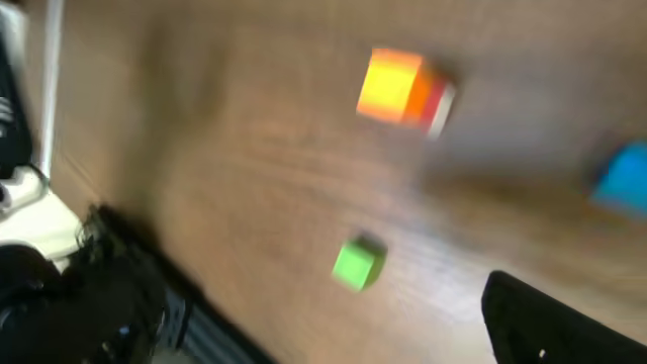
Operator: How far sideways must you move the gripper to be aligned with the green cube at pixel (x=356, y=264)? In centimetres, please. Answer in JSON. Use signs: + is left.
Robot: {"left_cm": -2}
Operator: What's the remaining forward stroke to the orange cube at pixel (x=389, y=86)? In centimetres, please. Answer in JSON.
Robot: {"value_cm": 10}
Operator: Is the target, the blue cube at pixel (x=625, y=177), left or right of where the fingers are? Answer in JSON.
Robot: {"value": "right"}
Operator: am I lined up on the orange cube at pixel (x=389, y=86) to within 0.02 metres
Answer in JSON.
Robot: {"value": false}
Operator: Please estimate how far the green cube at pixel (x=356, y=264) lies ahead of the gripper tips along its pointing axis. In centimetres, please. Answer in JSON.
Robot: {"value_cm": 11}
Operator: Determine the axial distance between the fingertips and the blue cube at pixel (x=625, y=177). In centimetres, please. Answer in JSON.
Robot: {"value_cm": 7}
